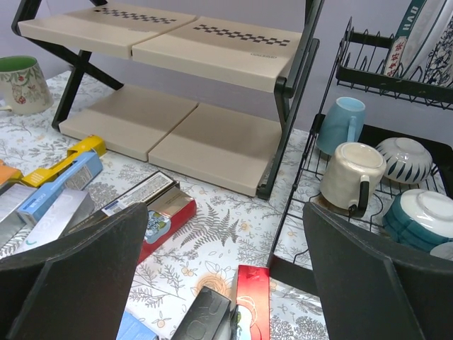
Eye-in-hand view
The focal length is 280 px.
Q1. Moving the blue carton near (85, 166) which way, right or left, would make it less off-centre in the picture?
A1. right

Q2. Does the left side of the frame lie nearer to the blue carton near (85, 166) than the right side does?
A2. yes

